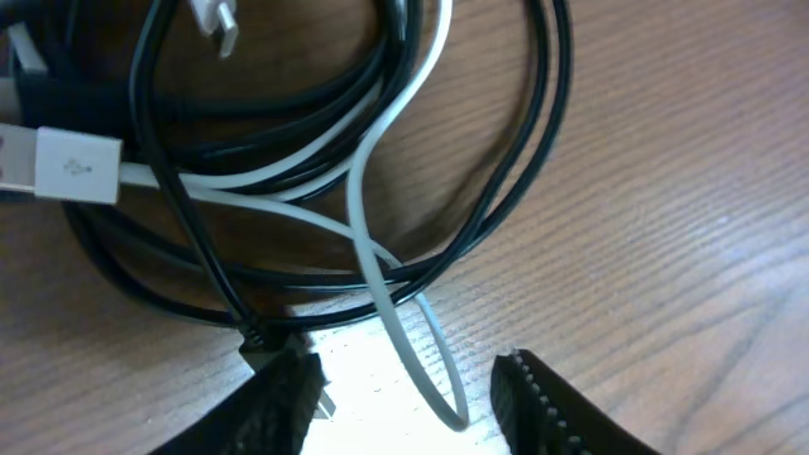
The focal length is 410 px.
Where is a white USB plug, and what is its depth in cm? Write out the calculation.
Pixel: (60, 164)
Edge pixels: (55, 197), (62, 130)
Span in the image = √((62 - 55)² + (197 - 130)²) = 67 px
Real span ≈ 1.3 cm
Depth = focal length · real span / span in the image = 410 · 1.3 / 67 = 8.0 cm
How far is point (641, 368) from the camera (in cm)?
17.3
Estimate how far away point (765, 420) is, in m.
0.205
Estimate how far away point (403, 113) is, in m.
0.126
